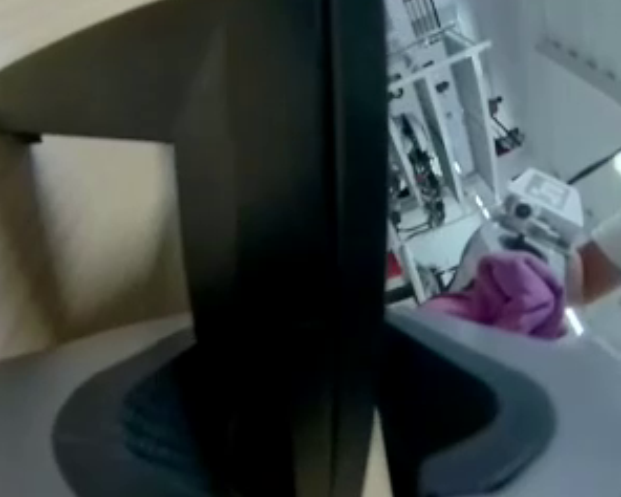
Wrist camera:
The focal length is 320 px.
### Tell me the distance from the viewpoint to the spot at (531, 107). In m, please. No need to be exact.
2.9

### Which is farther out, the spot at (519, 66) or the spot at (557, 193)?
spot at (519, 66)

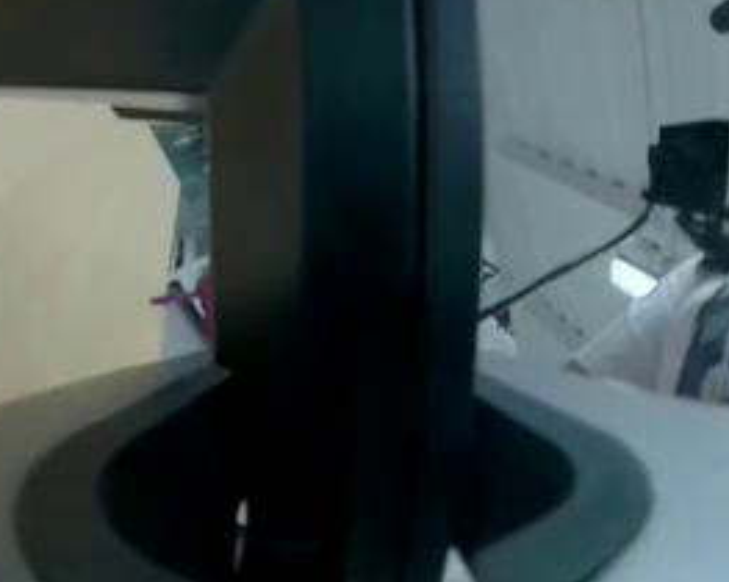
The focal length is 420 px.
### Tell me the distance from the viewpoint to the spot at (164, 253). In m, please. No need to be exact.
0.5

### Which is farther out, the spot at (306, 45) or the spot at (541, 1)?
spot at (541, 1)

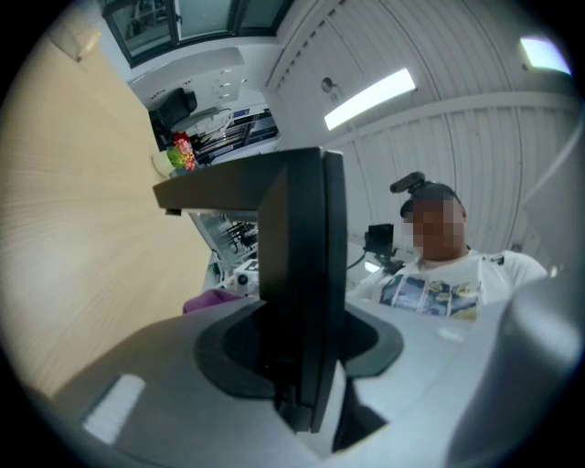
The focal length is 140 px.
### Tell me the distance from the viewpoint to the spot at (353, 207). In m, please. No need to be exact.
2.4

### Which is farther out, the spot at (242, 271) or the spot at (183, 239)?
spot at (183, 239)

